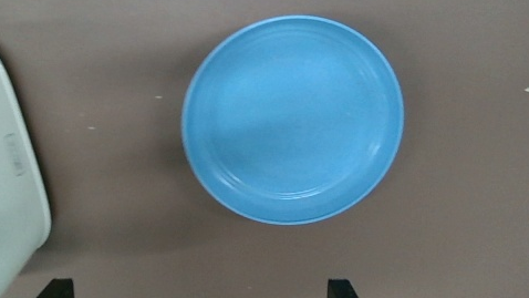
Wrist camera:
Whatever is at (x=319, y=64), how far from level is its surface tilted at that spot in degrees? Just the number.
5

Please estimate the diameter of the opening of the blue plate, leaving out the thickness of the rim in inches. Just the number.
7.5

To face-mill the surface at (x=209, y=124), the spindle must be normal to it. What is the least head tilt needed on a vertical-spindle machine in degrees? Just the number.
21

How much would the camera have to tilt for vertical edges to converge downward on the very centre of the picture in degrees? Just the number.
22

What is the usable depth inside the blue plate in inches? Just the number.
0.8

